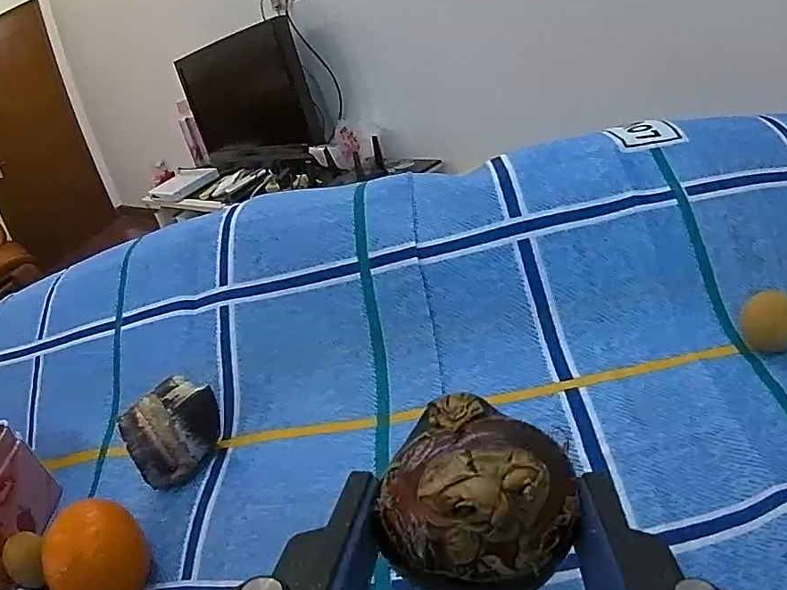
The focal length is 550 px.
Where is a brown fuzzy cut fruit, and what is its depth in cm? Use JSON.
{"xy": [478, 510], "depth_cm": 9.9}
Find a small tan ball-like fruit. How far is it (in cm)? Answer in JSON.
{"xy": [771, 320], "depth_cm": 20.0}
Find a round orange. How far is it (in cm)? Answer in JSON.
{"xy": [97, 550], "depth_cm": 15.5}
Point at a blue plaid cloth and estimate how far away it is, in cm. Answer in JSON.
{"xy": [548, 280], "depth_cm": 24.1}
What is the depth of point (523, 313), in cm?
24.2
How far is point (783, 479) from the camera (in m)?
0.16
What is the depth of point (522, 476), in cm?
10.3
